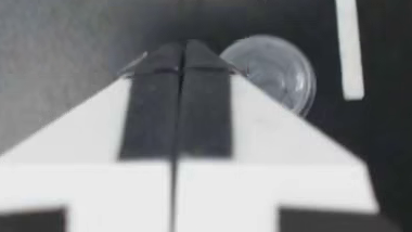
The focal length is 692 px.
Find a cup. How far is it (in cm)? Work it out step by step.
Position in the image: (278, 73)
Endpoints: (240, 39), (315, 95)
Apparent size = √((315 - 240)² + (95 - 39)²) = 94 px
Actual size ≈ 4.6 cm
Depth = focal length × actual size / apparent size = 692 × 4.6 / 94 = 33.9 cm
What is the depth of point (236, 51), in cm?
33.5
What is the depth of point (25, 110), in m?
0.35
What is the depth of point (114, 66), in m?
0.34
